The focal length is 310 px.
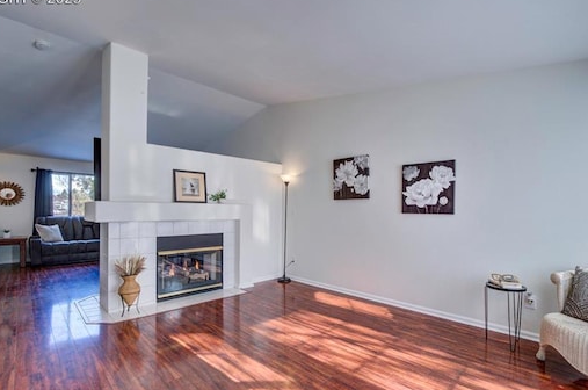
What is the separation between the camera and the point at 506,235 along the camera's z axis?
3147 millimetres

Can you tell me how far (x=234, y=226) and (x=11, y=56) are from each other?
3226 millimetres

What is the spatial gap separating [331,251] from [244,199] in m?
1.61

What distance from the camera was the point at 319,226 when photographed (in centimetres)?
492

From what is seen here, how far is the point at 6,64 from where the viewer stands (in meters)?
3.90

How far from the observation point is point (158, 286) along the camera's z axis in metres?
4.03

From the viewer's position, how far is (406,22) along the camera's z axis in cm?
263

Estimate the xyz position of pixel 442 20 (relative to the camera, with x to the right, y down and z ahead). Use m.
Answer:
(1.21, -1.41, 2.54)

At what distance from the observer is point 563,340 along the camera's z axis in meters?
2.17

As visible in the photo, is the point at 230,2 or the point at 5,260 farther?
the point at 5,260

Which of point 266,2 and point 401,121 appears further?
point 401,121

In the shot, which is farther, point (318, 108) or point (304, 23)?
point (318, 108)

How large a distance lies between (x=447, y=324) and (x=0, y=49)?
5.71 metres

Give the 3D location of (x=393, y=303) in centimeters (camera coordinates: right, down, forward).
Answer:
(131, 143, 394)

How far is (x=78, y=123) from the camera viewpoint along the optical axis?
5.79m

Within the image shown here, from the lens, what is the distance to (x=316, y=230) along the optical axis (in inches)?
196

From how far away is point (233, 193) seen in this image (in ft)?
16.1

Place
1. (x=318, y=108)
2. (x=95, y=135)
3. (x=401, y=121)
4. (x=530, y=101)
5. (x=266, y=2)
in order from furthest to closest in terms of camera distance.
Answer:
(x=95, y=135) > (x=318, y=108) > (x=401, y=121) > (x=530, y=101) > (x=266, y=2)

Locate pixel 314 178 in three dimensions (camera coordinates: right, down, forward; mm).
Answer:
(350, -259, 5029)

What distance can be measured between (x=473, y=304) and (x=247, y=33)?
3675 millimetres

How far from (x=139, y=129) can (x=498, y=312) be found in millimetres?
4534

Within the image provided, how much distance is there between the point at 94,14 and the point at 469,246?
4.37 meters

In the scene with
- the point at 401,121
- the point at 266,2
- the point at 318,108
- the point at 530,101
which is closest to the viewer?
the point at 266,2
